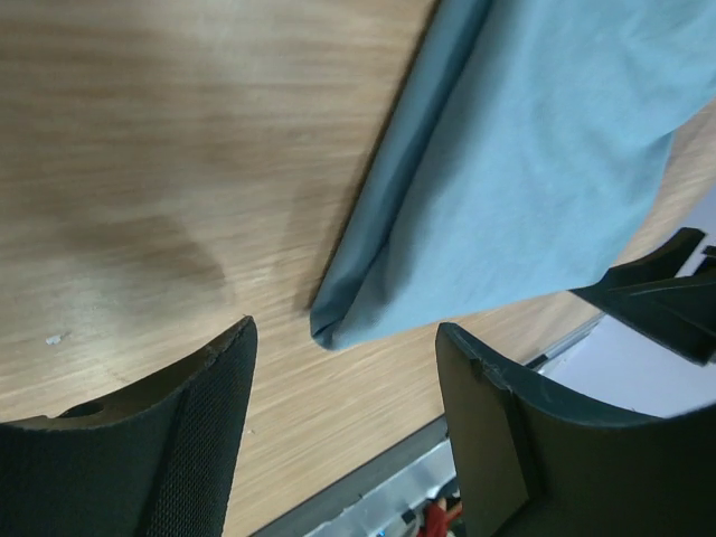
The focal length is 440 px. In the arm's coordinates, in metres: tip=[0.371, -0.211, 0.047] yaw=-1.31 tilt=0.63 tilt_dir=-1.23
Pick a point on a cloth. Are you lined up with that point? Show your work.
Cloth: at (516, 173)
Where the gripper would land if lowered vertically: (299, 268)
Gap right in the image: about 0.091 m
Gap up in the image: about 0.019 m
Image right, in the arm's axes = (cos(yaw), sin(yaw)) = (cos(-1.31), sin(-1.31)) = (0.258, -0.966)
Image up, in the arm's axes = (-sin(yaw), cos(yaw)) = (0.966, 0.258)
Move = gap right * image right + gap up * image up = 0.091 * (0.258, -0.966) + 0.019 * (0.966, 0.258) = (0.042, -0.083) m
Goal = tip + move = (0.371, -0.211) + (0.042, -0.083) = (0.413, -0.294) m
Distance to move = sqrt(0.042^2 + (-0.083)^2) = 0.093 m
Lined up (within 0.02 m)? 0.093 >= 0.02, so no
